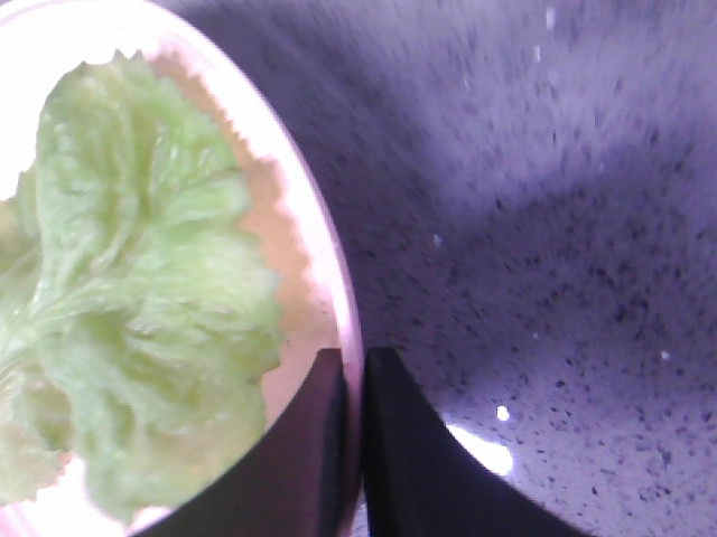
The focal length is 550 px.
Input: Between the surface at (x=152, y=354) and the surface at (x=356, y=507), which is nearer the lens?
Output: The surface at (x=356, y=507).
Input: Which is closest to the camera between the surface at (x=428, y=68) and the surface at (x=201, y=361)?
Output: The surface at (x=201, y=361).
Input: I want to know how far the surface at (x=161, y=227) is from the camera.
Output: 13.9 centimeters.
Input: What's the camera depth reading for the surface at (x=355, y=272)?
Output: 17.1 centimeters.
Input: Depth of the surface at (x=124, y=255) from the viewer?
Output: 14.1 centimeters.
